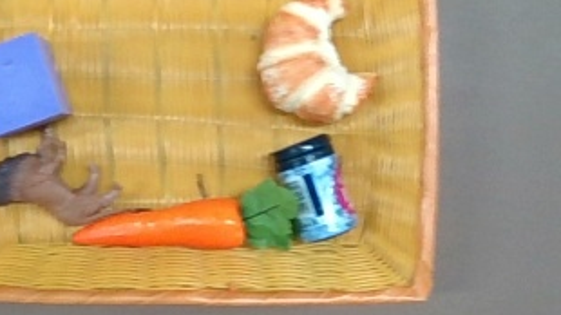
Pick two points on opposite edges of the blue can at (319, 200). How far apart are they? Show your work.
Physical size ≈ 7.7 cm
Endpoints: (299, 144), (332, 236)
Apparent size = sqrt((332 - 299)^2 + (236 - 144)^2) = 98 px
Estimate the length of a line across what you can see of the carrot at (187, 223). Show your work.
Physical size ≈ 12.8 cm
Endpoints: (91, 223), (245, 223)
Apparent size = 245 - 91 = 154 px
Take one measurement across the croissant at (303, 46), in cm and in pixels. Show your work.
Physical size ≈ 9.6 cm
Endpoints: (285, 5), (336, 120)
Apparent size = sqrt((336 - 285)^2 + (120 - 5)^2) = 126 px
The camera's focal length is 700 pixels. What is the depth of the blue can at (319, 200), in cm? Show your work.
Depth = focal length * physical size / apparent size = 700 * 7.7 / 98 = 55.0 cm
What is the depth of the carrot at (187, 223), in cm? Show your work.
Depth = focal length * physical size / apparent size = 700 * 12.8 / 154 = 58.2 cm
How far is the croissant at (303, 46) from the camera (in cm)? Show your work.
Depth = focal length * physical size / apparent size = 700 * 9.6 / 126 = 53.3 cm
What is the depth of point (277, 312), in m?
0.610
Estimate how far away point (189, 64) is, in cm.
58.0
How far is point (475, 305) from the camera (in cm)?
60.9
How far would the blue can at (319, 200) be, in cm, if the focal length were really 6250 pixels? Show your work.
Depth = focal length * physical size / apparent size = 6250 * 7.7 / 98 = 491.1 cm
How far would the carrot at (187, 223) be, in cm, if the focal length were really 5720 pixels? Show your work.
Depth = focal length * physical size / apparent size = 5720 * 12.8 / 154 = 475.4 cm
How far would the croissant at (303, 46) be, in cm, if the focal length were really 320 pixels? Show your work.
Depth = focal length * physical size / apparent size = 320 * 9.6 / 126 = 24.4 cm
